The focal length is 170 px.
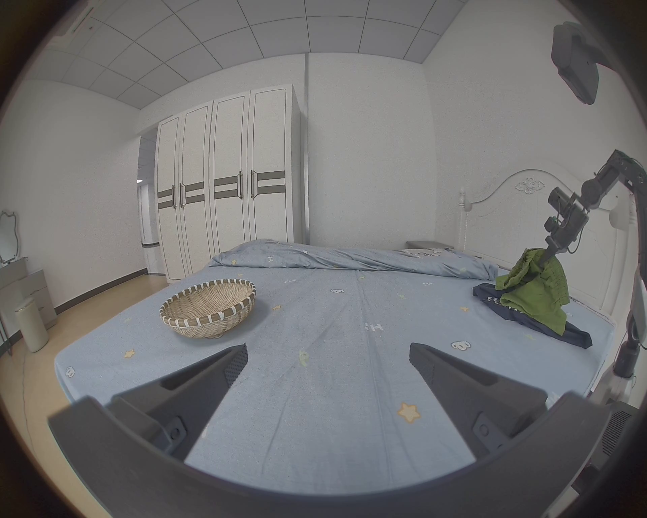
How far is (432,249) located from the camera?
134.5 cm

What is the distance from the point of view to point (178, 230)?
1445 millimetres

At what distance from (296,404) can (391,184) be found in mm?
2058

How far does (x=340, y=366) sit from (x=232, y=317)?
264 millimetres

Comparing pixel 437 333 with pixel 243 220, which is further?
pixel 243 220

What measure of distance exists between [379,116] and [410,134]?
407 mm

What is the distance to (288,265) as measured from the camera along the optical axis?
957 mm

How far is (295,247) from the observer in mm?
1136

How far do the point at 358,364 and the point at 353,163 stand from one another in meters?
1.936

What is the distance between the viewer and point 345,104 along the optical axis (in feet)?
5.174

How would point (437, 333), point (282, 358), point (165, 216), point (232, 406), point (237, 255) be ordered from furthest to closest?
point (165, 216) → point (237, 255) → point (437, 333) → point (282, 358) → point (232, 406)

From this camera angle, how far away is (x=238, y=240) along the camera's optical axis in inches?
57.65

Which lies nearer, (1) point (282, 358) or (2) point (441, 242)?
(1) point (282, 358)

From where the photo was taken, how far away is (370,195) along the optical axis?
1834 millimetres

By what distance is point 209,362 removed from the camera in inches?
2.58

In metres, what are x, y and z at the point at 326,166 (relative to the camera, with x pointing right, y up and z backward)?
(0.028, 1.013, -1.778)

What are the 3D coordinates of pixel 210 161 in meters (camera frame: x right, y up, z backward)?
(-1.039, 0.896, -1.294)

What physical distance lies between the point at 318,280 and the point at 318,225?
49.33 inches

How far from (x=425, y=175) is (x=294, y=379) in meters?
2.263

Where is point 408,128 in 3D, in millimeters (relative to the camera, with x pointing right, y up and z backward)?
(979, 1519, -1608)

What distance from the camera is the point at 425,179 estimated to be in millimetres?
1755

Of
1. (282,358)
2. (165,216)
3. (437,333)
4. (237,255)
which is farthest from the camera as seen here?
(165,216)
